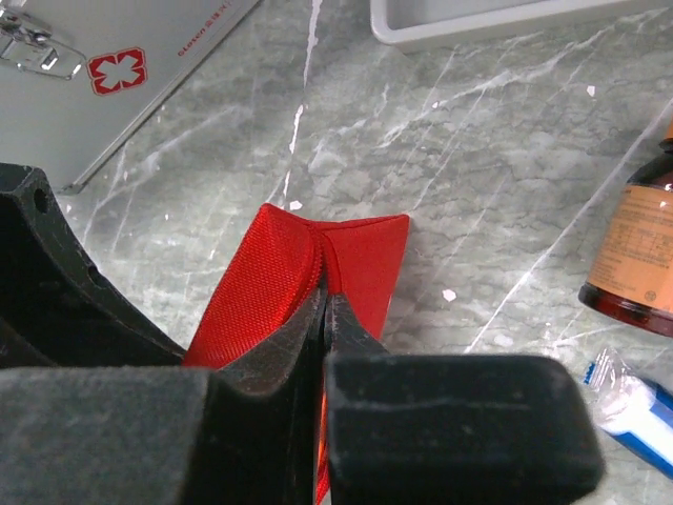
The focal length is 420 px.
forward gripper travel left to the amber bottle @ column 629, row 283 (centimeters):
2.1
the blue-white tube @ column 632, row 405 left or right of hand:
right
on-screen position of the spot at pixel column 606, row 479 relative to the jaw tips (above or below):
below
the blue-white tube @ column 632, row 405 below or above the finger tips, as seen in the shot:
below
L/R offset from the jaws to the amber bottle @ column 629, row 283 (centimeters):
right: 12.8
